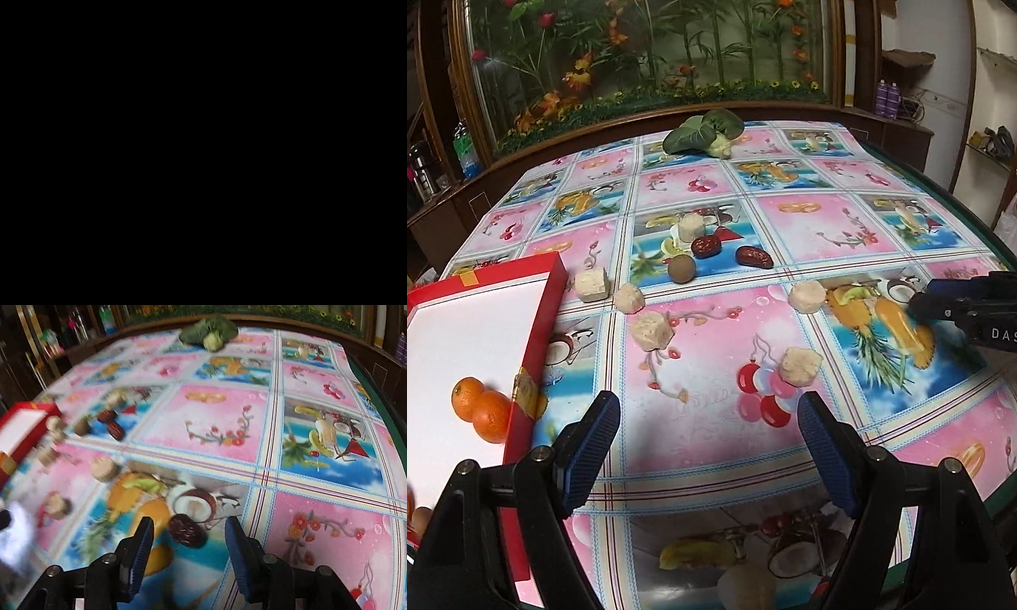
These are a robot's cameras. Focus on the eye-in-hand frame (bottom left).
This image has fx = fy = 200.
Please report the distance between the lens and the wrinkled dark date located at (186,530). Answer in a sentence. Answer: The estimated depth of the wrinkled dark date located at (186,530) from the camera is 12.5 centimeters.
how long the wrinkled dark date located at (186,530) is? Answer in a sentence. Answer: The longest measurement of the wrinkled dark date located at (186,530) is around 2.9 centimeters.
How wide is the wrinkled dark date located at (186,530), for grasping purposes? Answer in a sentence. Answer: The wrinkled dark date located at (186,530) has a width of 1.9 centimeters.
